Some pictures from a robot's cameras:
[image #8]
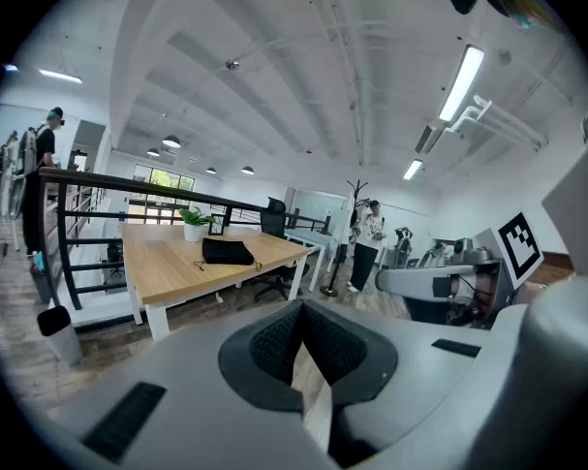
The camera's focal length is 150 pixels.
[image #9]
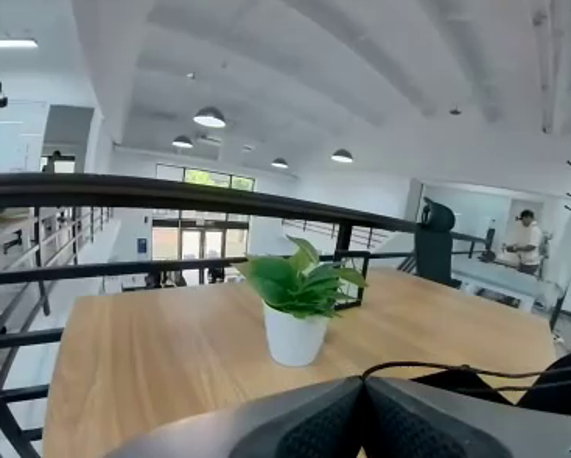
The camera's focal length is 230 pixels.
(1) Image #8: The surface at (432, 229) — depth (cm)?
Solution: 381 centimeters, roughly.
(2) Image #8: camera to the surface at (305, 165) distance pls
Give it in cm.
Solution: It's roughly 553 centimeters from the lens.
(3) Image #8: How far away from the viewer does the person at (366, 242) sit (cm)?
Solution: Close to 229 centimeters.
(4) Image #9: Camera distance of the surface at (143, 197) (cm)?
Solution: Depth: 61 centimeters.
